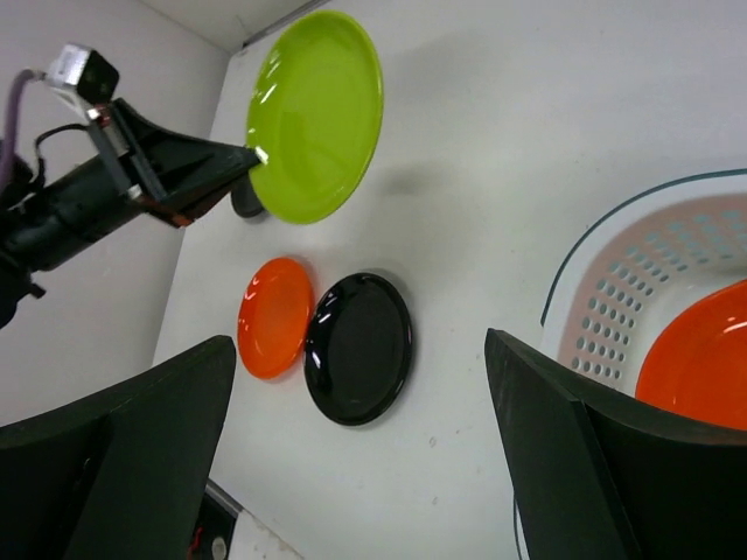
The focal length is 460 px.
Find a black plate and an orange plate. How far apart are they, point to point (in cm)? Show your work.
Black plate: pixel (358, 337), depth ≈ 46.4 cm
Orange plate: pixel (278, 298), depth ≈ 58.1 cm
Difference in the image plane ≈ 11.2 cm
Depth difference = 58.1 - 46.4 = 11.7 cm
Total distance = sqrt(difference in the image plane^2 + depth difference^2) = sqrt(11.2^2 + 11.7^2) = 16.2 cm
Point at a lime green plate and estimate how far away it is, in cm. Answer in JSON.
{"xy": [318, 99], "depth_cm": 33.8}
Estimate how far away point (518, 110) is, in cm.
39.7
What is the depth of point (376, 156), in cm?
51.7
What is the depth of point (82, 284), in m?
0.785
